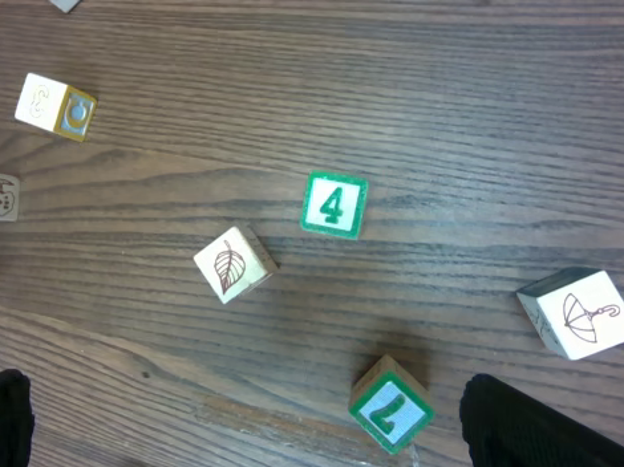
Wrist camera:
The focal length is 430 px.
Someone sharing the camera's viewpoint is told to glance toward the web cube @ (55, 108). With 12 o'clock straight ahead, should they glance nearer 3 o'clock or 9 o'clock? Answer: 9 o'clock
Picture a shutter sliding up over the image from the bottom. Which gets covered first: the web cube @ (55, 108) or the brown leaf drawing? Answer: the brown leaf drawing
Relative to the gripper, which way, left or right in the camera view, is the web cube @ (55, 108)'s sideways misalignment? Answer: left
Would moving the green-edged wooden cube @ (335, 191) leftward in the camera view bring it horizontally closer to the brown leaf drawing? Answer: yes
If the arm adds an item to the left end of the row formed by the green-edged wooden cube @ (335, 191) and the brown leaf drawing, which one does it go next to, the green-edged wooden cube @ (335, 191) or the brown leaf drawing? Answer: the brown leaf drawing
